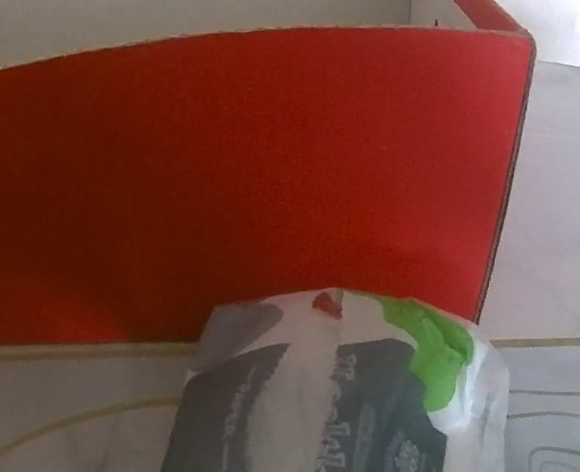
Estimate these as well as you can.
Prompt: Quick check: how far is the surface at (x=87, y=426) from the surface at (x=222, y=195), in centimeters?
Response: 8.6 centimeters

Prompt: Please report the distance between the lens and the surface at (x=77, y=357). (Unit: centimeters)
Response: 18.9 centimeters

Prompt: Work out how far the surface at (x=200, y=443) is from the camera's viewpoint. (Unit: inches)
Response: 4.6 inches

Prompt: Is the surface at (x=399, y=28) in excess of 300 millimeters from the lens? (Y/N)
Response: N

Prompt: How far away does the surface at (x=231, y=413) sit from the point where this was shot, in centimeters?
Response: 11.9 centimeters

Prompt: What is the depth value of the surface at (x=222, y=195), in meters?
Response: 0.149 meters

